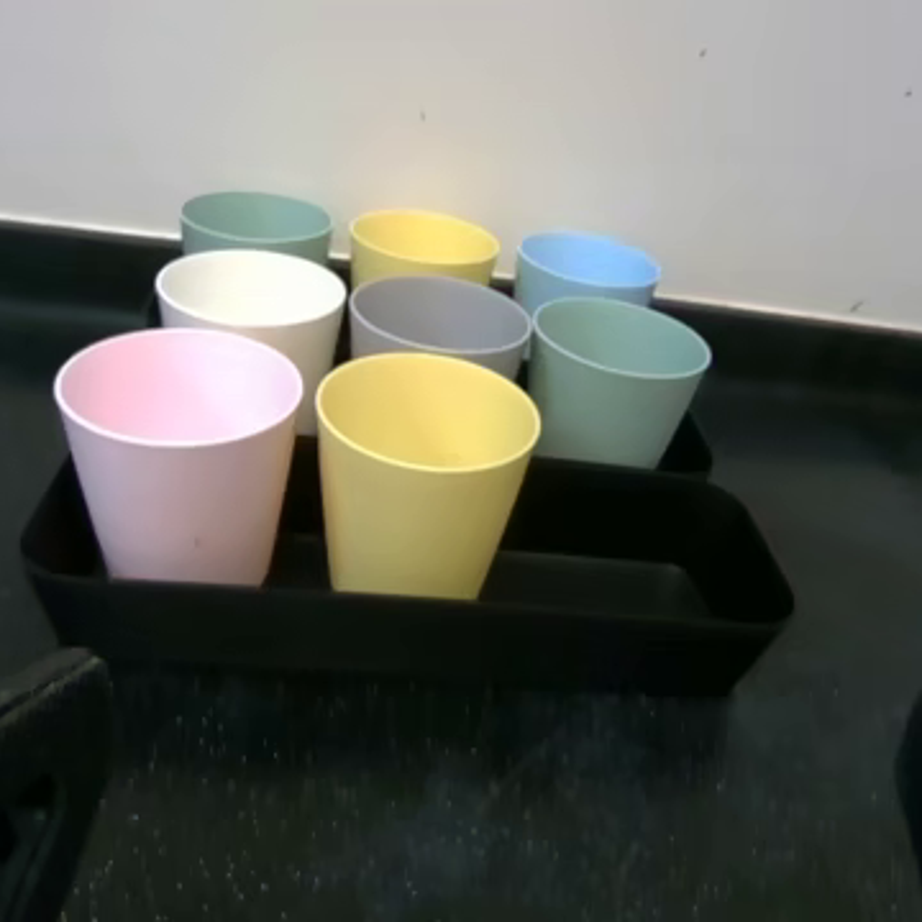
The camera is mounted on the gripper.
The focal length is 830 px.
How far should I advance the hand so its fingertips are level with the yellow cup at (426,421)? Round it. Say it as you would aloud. Twenty-one centimetres
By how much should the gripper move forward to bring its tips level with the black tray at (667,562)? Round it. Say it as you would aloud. Twenty-four centimetres
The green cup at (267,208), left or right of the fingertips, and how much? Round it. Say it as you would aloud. Thirteen centimetres to the left
